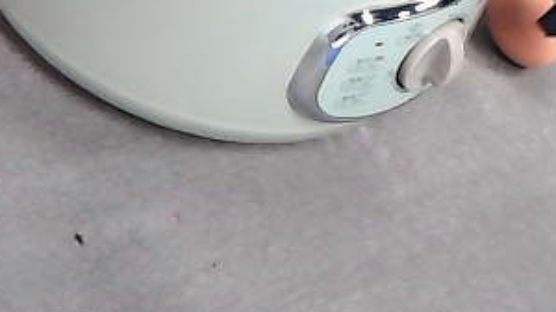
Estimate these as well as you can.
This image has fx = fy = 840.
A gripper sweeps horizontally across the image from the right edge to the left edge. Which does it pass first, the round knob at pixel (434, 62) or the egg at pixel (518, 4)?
the egg
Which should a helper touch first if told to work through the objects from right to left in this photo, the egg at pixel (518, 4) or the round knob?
the egg
